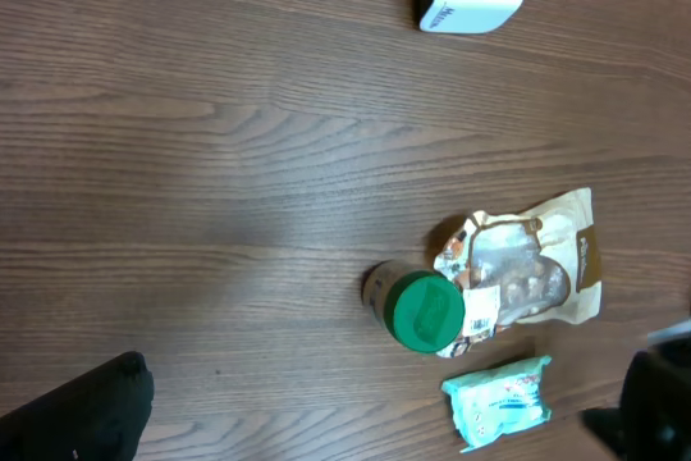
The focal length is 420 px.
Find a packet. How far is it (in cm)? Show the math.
Position in the image: (498, 407)
Edge pixels: (494, 369), (515, 432)
Size in pixels = sqrt((515 - 494)^2 + (432 - 369)^2) = 66 px
Real size ≈ 7.1 cm
Distance from the camera = focal length * real size / size in pixels = 420 * 7.1 / 66 = 45.2 cm
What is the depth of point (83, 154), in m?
0.33
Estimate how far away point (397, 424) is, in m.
0.43
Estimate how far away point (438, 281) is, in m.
0.34
